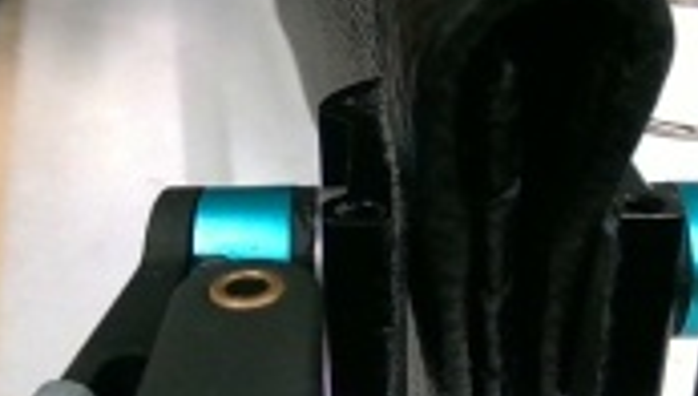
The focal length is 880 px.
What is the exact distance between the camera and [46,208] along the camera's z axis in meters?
0.265

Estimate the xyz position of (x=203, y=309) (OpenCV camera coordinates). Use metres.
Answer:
(-0.012, 0.009, 0.073)

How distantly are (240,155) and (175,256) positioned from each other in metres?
0.192

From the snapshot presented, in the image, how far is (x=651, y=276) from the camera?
8.4cm

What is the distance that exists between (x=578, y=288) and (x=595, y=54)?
2.5 centimetres

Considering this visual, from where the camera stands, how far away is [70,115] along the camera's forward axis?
300mm

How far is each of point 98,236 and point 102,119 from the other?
2.27 inches

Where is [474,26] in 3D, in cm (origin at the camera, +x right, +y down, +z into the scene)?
(1.0, -1.3, 6.8)

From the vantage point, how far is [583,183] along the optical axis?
77 millimetres

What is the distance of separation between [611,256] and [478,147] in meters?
0.019

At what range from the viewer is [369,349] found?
8.6 cm

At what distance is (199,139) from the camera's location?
0.935 feet

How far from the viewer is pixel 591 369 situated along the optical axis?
0.286 feet

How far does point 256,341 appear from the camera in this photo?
6.9cm

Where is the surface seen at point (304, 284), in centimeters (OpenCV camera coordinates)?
(-0.4, 0.8, 7.7)

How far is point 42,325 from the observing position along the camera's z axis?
0.756 ft

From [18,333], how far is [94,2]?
172mm
